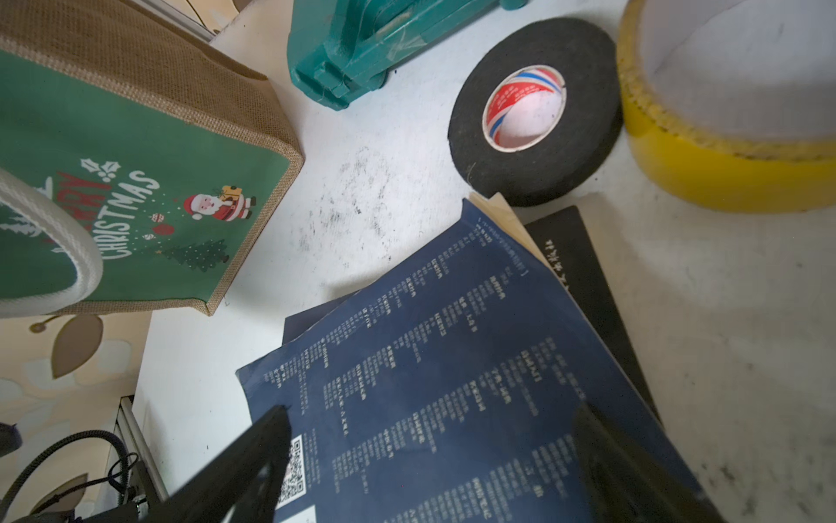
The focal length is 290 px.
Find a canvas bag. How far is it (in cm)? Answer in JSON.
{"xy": [146, 131], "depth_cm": 22.9}
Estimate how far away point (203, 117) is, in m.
0.240
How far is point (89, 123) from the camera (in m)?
0.211
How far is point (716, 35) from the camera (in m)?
0.119
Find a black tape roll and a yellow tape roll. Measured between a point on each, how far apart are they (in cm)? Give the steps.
Black tape roll: at (538, 173), depth: about 14.3 cm
Yellow tape roll: at (724, 171), depth: about 9.1 cm
Gap in the image plane: about 4.0 cm
Depth gap = 14.3 - 9.1 = 5.2 cm
Distance = sqrt(gap in the image plane^2 + depth gap^2) = sqrt(4.0^2 + 5.2^2) = 6.6 cm
